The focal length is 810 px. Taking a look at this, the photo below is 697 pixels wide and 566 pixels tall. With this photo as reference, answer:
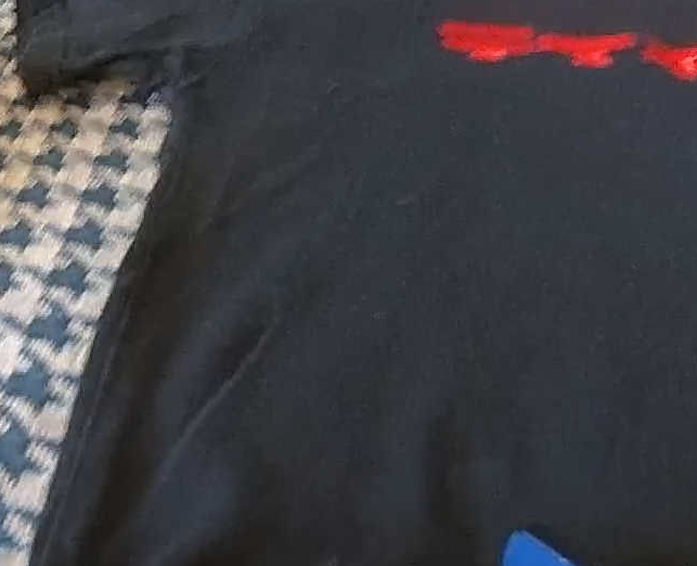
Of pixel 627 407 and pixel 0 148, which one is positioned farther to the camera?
pixel 0 148

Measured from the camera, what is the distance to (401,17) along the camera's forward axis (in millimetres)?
353

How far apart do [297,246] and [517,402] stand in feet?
0.27

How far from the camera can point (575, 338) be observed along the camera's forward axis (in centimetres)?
21.5

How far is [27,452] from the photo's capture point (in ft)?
0.60

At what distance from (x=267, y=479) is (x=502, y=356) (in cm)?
7.2

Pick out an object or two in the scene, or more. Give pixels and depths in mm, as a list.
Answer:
- black T-shirt [550,271]: 235 mm

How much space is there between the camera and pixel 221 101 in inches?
11.62

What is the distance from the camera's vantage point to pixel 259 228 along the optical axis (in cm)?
24.8

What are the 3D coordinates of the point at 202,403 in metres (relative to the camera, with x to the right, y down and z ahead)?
(-0.036, 0.029, 0.193)

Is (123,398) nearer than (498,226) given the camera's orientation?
Yes

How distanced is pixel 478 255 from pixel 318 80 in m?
0.11

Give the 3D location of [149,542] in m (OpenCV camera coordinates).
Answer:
(-0.042, 0.055, 0.162)

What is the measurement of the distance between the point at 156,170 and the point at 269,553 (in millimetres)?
144

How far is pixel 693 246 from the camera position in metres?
0.25

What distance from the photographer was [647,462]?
0.18m

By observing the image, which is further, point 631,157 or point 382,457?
point 631,157

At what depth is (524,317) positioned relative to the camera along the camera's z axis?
8.70 inches
